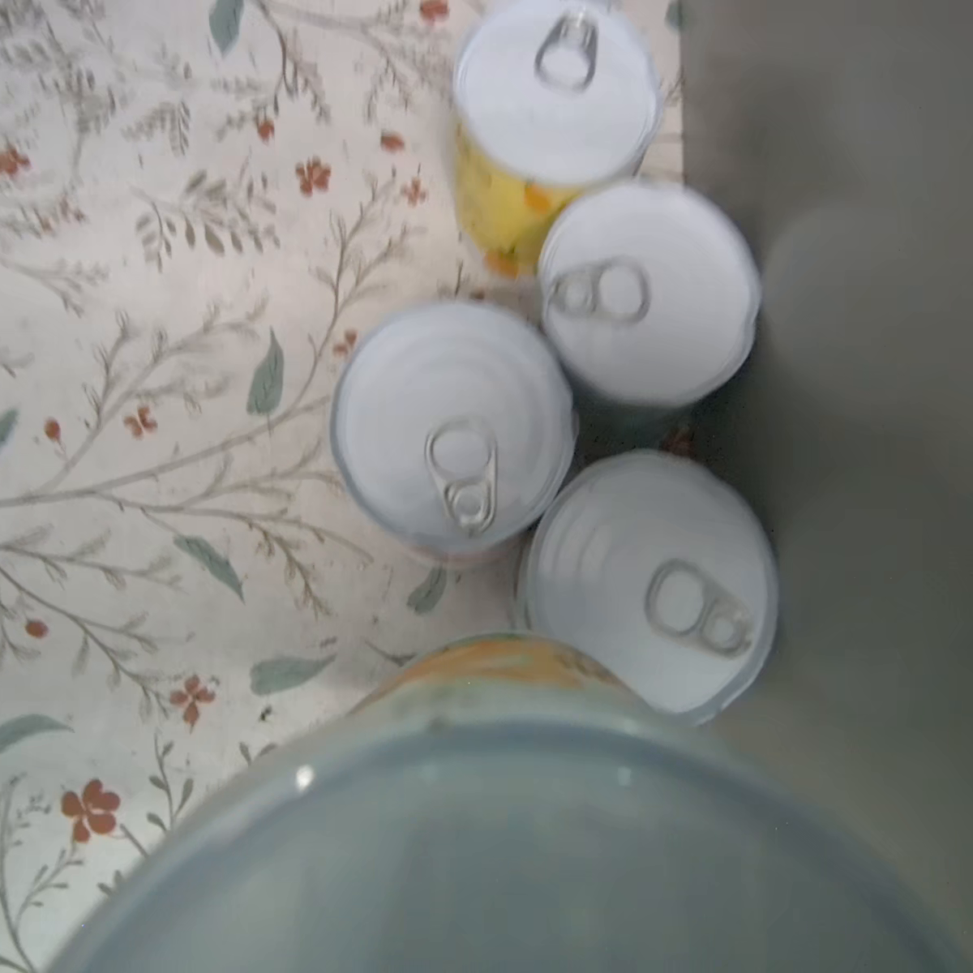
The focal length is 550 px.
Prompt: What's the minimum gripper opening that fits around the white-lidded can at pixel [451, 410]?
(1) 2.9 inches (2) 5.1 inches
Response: 1

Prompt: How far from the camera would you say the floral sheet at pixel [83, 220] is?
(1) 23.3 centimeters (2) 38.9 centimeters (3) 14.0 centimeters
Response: 1

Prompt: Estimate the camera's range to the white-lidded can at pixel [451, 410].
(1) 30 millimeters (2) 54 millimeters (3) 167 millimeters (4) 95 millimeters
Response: 3

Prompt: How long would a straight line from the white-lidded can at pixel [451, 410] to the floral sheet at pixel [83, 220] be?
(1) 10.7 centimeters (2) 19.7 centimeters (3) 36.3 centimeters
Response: 2

